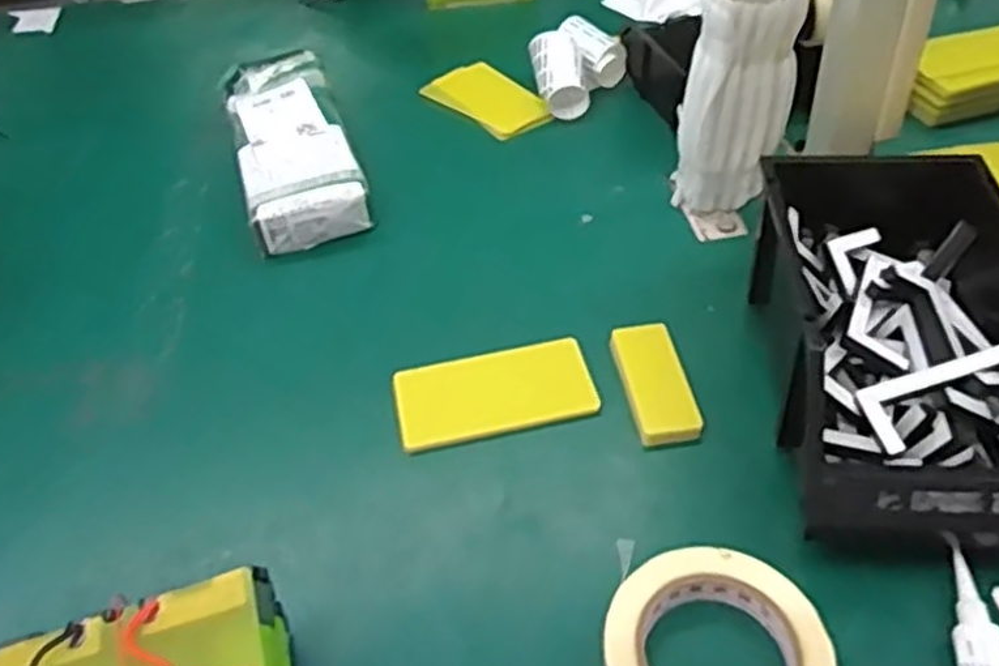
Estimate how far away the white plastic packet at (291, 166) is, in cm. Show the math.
Endpoints: (264, 62), (318, 248)
Physical span ≈ 18.9 cm
Apparent span = √((318 − 264)² + (248 − 62)²) = 194 px
Focal length ≈ 880 px
Depth = focal length × physical span ÷ apparent span = 880 × 18.9 ÷ 194 = 85.7 cm
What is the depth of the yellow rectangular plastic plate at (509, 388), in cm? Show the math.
Endpoints: (396, 415), (590, 374)
Physical span ≈ 14.2 cm
Apparent span = √((590 − 396)² + (415 − 374)²) = 198 px
Depth = focal length × physical span ÷ apparent span = 880 × 14.2 ÷ 198 = 63.1 cm
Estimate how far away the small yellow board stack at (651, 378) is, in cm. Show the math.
Endpoints: (637, 326), (676, 444)
Physical span ≈ 8.9 cm
Apparent span = √((676 − 637)² + (444 − 326)²) = 124 px
Depth = focal length × physical span ÷ apparent span = 880 × 8.9 ÷ 124 = 63.2 cm
